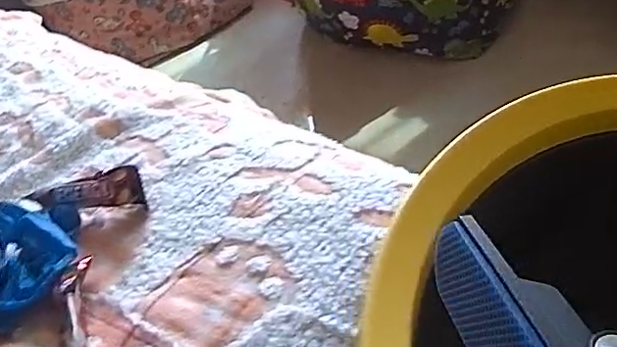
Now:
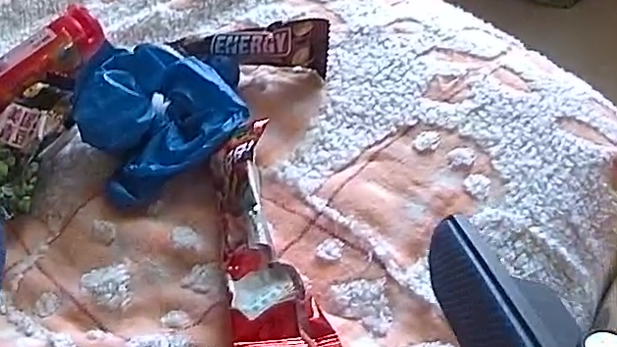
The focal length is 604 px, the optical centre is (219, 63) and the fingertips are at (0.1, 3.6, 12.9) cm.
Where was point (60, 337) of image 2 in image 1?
out of view
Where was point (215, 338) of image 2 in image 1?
out of view
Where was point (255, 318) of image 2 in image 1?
out of view
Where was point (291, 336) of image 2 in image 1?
out of view
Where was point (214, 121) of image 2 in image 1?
[50, 262]
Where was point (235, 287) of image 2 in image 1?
out of view
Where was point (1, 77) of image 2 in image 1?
out of view
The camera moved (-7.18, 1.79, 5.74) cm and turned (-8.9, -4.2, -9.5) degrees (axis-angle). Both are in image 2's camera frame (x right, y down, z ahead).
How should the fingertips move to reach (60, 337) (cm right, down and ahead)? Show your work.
Match in image 1: out of view, so can't triangulate
Estimated depth ≈ 18.4 cm
Right of the camera ≈ -5.4 cm
Down from the camera ≈ 9.3 cm
Offset = (right, down, depth) − fingertips = (-5.4, 9.3, 18.4) − (0.1, 3.6, 12.9) = (-5.5, 5.7, 5.5) cm
If I closed now, would that point be between the fingertips? no
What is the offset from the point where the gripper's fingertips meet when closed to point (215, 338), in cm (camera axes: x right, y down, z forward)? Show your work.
Match in image 1: out of view, so can't triangulate
Estimated depth ≈ 18.2 cm
Right of the camera ≈ -0.1 cm
Down from the camera ≈ 9.0 cm
Offset = (right, down, depth) − fingertips = (-0.1, 9.0, 18.2) − (0.1, 3.6, 12.9) = (-0.2, 5.4, 5.3) cm
If I closed now, would that point be between the fingertips? no
